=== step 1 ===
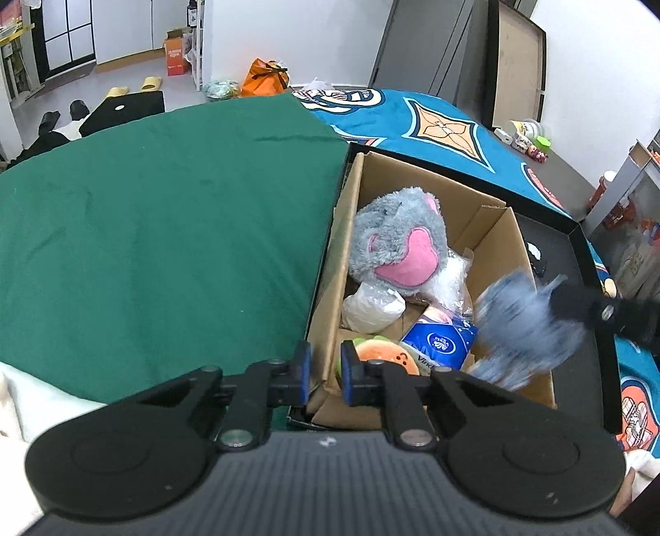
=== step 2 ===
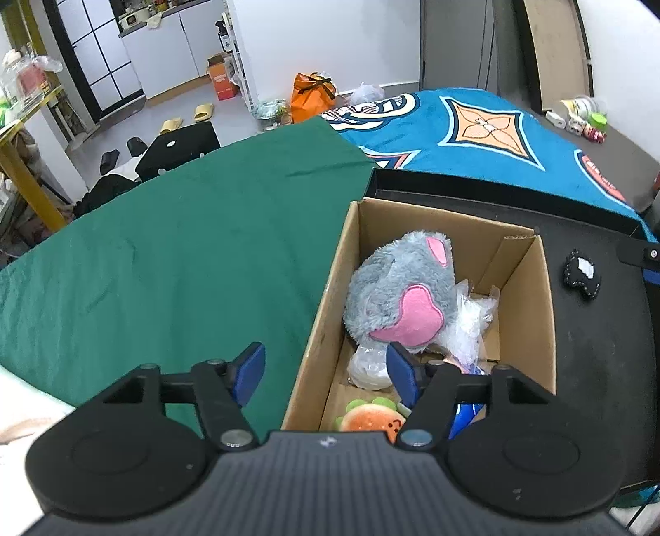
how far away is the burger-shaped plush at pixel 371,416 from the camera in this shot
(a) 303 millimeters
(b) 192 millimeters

(b) 192 millimeters

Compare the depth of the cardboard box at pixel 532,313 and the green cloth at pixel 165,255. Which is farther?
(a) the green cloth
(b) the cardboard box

(a) the green cloth

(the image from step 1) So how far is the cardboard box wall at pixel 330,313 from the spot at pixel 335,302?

7 millimeters

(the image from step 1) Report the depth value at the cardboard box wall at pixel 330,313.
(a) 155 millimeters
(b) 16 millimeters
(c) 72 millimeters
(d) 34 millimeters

(a) 155 millimeters

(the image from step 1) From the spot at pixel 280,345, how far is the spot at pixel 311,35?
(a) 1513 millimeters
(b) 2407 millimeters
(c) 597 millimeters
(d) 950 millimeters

(a) 1513 millimeters

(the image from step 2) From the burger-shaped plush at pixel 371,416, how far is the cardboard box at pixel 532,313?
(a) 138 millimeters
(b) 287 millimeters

(a) 138 millimeters

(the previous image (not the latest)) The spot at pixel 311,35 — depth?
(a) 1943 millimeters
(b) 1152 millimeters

(b) 1152 millimeters

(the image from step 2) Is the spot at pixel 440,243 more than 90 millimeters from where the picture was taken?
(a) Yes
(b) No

(a) Yes

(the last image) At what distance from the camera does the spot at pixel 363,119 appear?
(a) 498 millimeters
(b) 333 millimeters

(a) 498 millimeters

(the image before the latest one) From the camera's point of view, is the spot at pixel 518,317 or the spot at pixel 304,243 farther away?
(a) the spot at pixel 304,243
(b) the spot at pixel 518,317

(a) the spot at pixel 304,243

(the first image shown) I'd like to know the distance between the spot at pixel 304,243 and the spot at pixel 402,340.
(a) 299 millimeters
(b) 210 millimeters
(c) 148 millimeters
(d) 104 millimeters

(c) 148 millimeters

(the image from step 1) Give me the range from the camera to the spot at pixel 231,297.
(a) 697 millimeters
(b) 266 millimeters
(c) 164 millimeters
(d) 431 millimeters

(b) 266 millimeters

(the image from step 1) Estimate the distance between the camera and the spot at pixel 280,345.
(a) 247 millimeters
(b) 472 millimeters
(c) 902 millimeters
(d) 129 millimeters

(a) 247 millimeters

